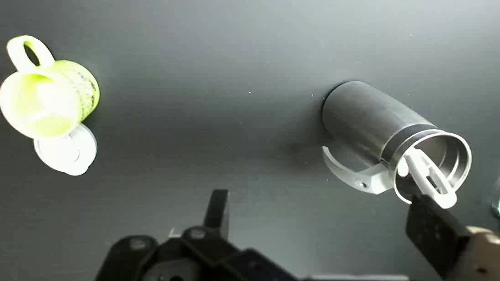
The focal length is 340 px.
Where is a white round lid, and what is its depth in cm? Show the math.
Pixel: (70, 153)
Endpoints: (43, 162), (96, 144)
Apparent size = sqrt((96 - 43)**2 + (162 - 144)**2) = 56 px
Real size ~ 8.4 cm
Distance from the camera = focal length * real size / apparent size = 340 * 8.4 / 56 = 51.0 cm
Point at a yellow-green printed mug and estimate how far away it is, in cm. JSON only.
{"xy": [50, 100], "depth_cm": 45.2}
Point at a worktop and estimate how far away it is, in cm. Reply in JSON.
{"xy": [246, 123], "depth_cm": 54.2}
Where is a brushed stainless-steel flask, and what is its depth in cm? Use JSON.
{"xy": [370, 113], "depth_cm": 41.6}
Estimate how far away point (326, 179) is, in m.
0.606
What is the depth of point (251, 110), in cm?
53.4
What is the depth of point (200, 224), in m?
0.614
